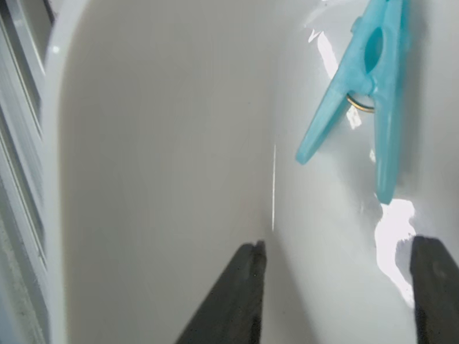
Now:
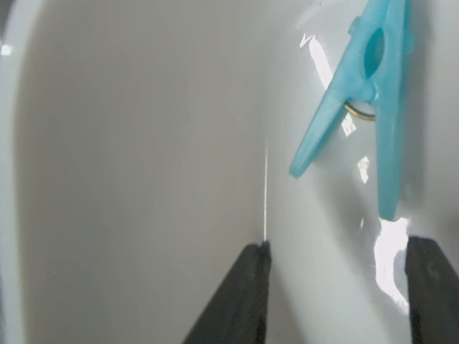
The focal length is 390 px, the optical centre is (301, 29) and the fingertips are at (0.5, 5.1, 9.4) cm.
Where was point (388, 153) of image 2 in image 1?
[385, 143]
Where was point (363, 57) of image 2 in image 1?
[364, 54]
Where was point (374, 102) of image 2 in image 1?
[373, 95]
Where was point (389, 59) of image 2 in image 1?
[387, 56]
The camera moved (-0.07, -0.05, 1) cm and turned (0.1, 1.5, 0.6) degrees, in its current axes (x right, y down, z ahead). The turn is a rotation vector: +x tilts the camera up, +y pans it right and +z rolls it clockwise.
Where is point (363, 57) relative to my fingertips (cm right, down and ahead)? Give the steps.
Same point in image 1: (364, 54)
Lens distortion: small
Corrected for the turn = (364, 54) rotated by (-0.1, -1.5, -0.6) degrees = (354, 54)
Parallax in x = 354 − 363 = -9 px, too small to triangulate
Depth by eye ≈ 10.1 cm
Right of the camera = (x − centre x) × depth / focal length = (363 − 301) × 10.1 / 390 = 1.6 cm
Down from the camera = (y − centre y) × depth / focal length = (57 − 29) × 10.1 / 390 = 0.7 cm
From the fingertips = (right, down, depth) − fingertips = (1.6, 0.7, 10.1) − (0.5, 5.1, 9.4) = (1.1, -4.4, 0.7) cm
Would closing now pinch that exact spot? no
